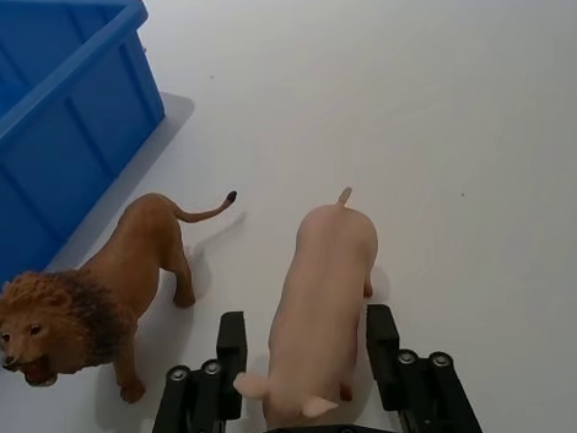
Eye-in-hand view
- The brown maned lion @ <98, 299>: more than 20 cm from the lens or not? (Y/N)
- N.
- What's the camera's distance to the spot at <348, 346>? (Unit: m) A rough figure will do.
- 0.16 m.
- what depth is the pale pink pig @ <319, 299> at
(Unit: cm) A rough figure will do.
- 16 cm.
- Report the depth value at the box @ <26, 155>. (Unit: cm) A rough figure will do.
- 21 cm.
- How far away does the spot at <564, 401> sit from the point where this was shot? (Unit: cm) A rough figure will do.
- 17 cm.
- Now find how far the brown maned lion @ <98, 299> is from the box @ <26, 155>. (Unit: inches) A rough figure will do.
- 4 in.
